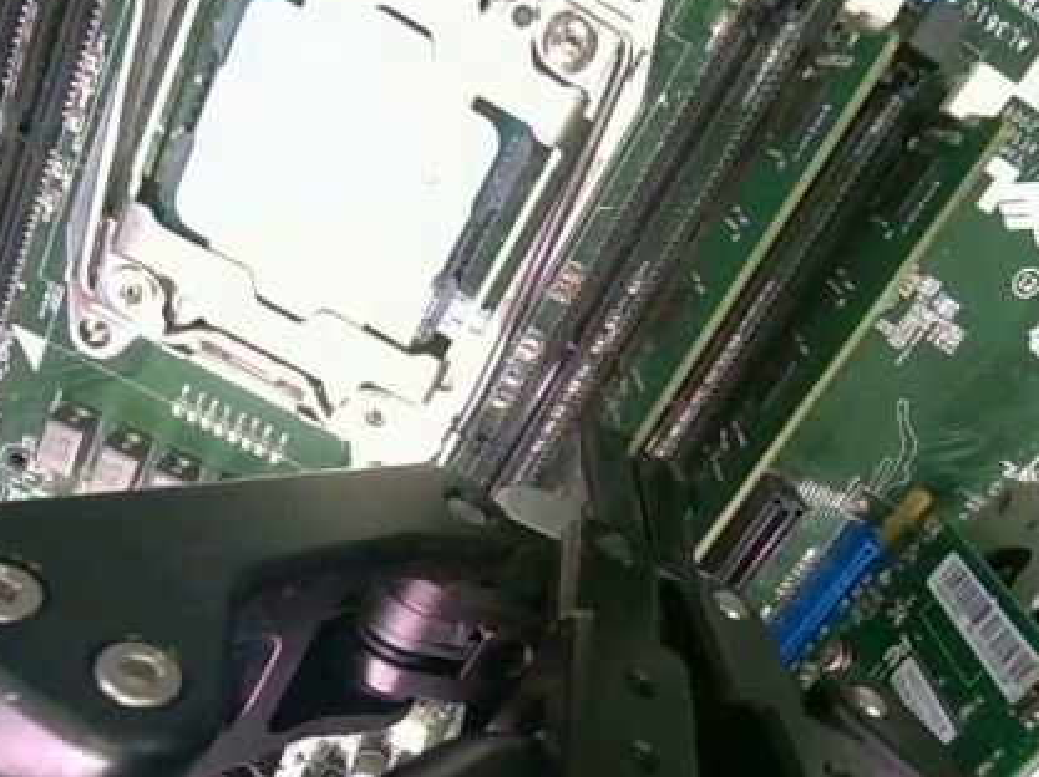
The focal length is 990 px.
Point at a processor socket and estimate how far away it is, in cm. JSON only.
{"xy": [387, 130], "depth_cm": 15.4}
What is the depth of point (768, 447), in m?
0.155
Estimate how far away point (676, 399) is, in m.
0.176
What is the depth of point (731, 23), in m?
0.151
